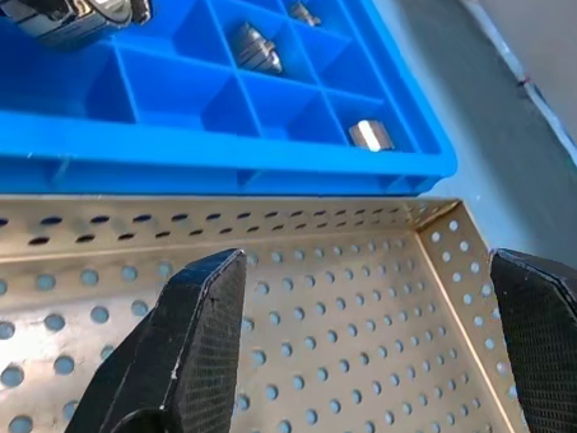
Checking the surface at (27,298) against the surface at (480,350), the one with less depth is the surface at (27,298).
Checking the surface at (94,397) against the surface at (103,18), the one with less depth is the surface at (94,397).
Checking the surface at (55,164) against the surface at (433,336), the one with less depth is the surface at (55,164).
